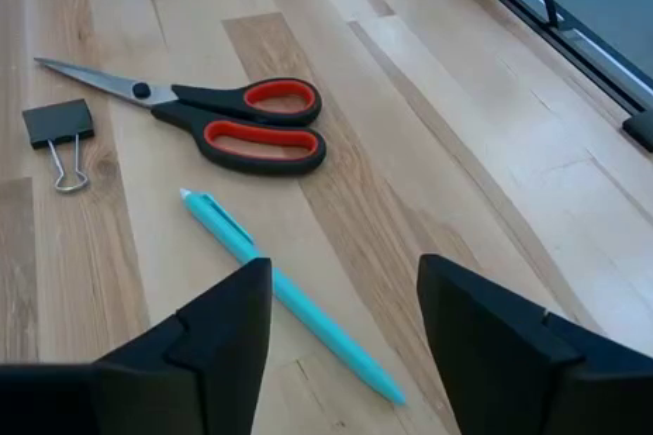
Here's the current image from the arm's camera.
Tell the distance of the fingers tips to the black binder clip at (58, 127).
Distance is 20.9 centimetres.
